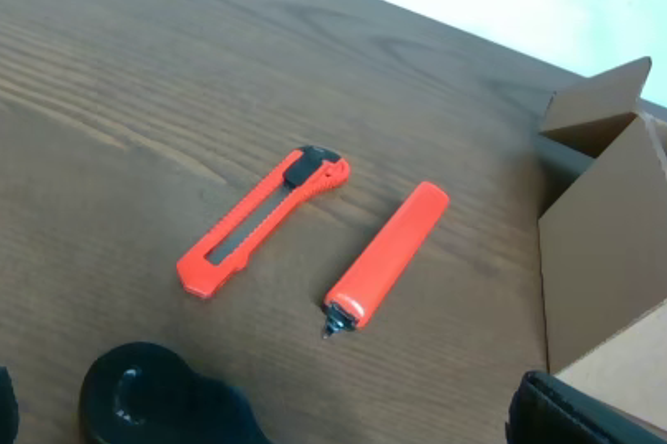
### Quick one: left or right to line the gripper up with the red marker at pixel (352,299)?
right

### Is the gap between the gripper fingertips and the red cutter at pixel (312,169) larger than 0.16 meters, measured in a straight line? (yes/no)
yes

### Ignoring horizontal offset, is the red marker at pixel (352,299) down or up from the red cutter at pixel (312,169) in the frame?
down

